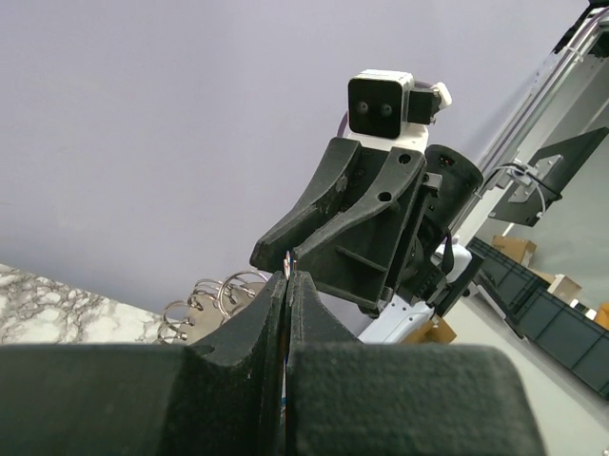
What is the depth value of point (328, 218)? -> 22.2 centimetres.
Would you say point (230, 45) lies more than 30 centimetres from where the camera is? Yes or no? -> Yes.
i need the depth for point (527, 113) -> 75.9 centimetres.
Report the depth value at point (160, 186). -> 65.2 centimetres.
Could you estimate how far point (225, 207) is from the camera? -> 70.0 centimetres.
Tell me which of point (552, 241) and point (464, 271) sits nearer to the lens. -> Point (464, 271).
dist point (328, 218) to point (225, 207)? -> 50.8 centimetres.
